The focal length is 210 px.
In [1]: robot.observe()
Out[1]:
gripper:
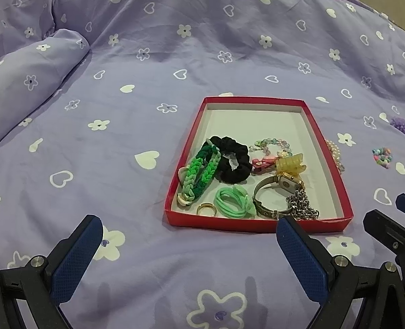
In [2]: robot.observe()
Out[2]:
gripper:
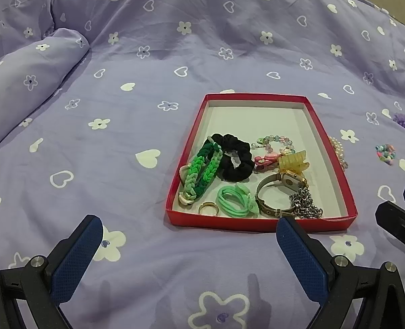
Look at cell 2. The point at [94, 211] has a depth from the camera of 213 mm.
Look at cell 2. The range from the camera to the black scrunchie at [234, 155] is 300 mm.
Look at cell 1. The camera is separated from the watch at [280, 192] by 249 mm.
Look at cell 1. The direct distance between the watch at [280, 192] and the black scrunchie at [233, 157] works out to 89 mm.
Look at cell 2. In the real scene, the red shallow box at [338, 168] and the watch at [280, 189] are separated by 86 mm, point to point.
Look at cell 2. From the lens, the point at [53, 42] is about 426 mm away.
